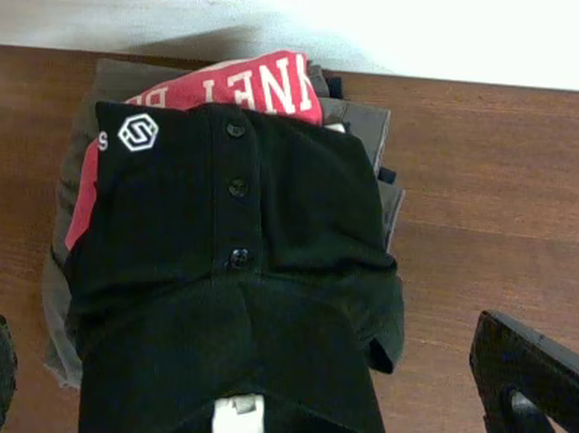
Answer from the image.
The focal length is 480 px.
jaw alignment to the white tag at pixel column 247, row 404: right: 0.1 cm; down: 17.2 cm
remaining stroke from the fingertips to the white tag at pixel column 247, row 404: 11.7 cm
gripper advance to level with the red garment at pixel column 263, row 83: 26.8 cm
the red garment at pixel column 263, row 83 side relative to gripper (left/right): right
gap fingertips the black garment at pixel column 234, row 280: 17.4 cm
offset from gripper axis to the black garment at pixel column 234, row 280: left: 0.7 cm; down: 10.0 cm
